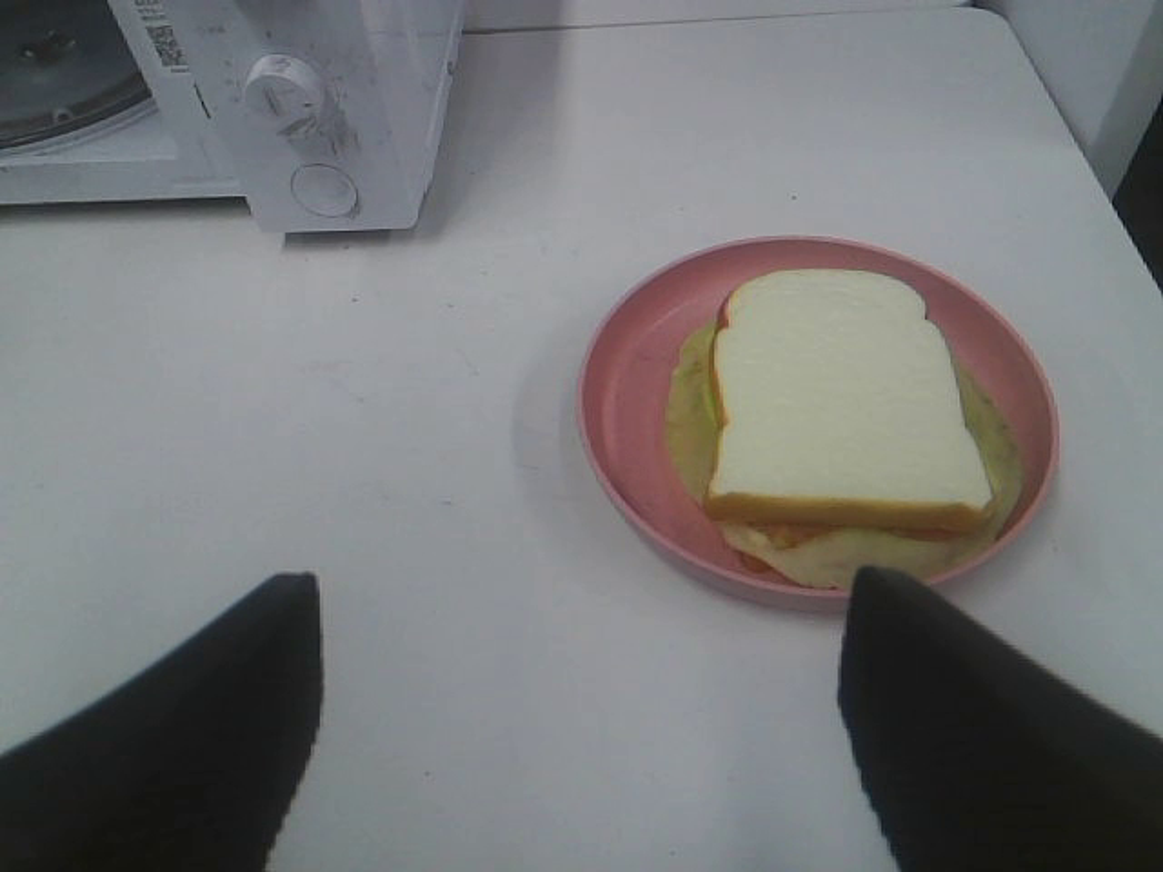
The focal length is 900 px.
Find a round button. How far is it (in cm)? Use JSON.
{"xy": [324, 191], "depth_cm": 50.6}
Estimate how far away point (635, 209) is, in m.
0.551
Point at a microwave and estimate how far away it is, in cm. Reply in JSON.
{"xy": [300, 108], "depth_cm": 44.7}
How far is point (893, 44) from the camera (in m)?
0.655
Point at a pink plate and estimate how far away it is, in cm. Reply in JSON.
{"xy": [631, 358], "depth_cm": 46.1}
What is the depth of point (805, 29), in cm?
67.3
